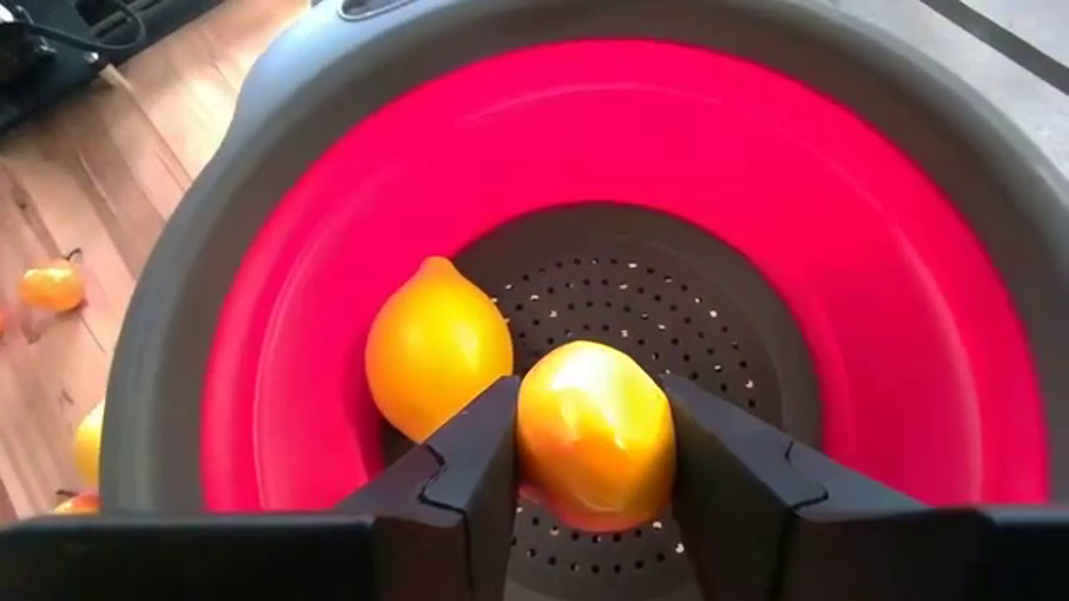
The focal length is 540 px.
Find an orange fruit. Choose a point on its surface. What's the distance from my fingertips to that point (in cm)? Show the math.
Where the fingertips would meet: at (600, 395), depth ≈ 10.9 cm
Orange fruit: at (440, 343), depth ≈ 14.8 cm
Forward = object depth − fingertip depth = 14.8 − 10.9 = 3.9 cm
Right of the fingertips ≈ -4.0 cm
Down from the fingertips ≈ -0.8 cm
Distance = √(forward² + right² + down²) = √(3.9² + (-4.0)² + (-0.8)²) = 5.6 cm
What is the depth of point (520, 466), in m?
0.089
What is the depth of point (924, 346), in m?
0.127
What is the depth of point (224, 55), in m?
0.425
